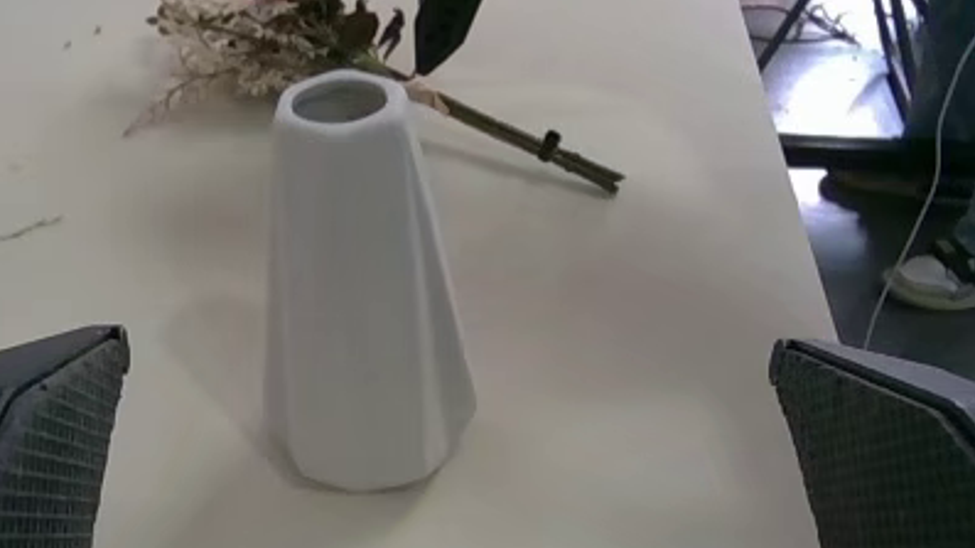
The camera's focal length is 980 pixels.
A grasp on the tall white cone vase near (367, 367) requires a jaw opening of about 6.0 cm.
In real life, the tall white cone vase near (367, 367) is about 13.9 cm long.
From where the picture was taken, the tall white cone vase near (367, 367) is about 31.5 cm away.
